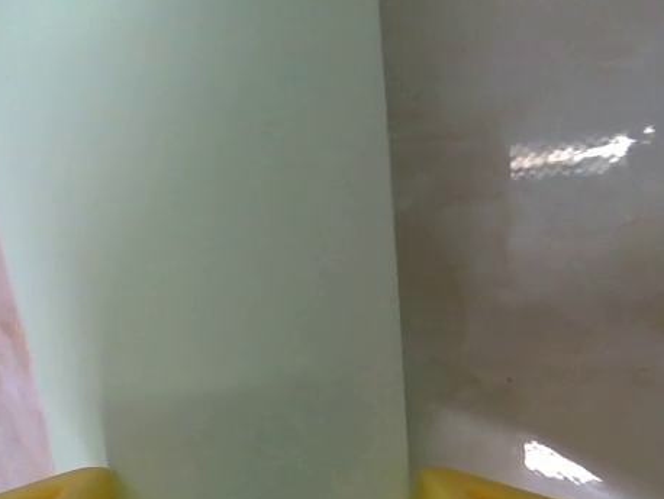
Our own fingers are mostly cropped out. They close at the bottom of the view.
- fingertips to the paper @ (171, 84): 6.5 cm.
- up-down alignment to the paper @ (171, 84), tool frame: Up: 6.2 cm.
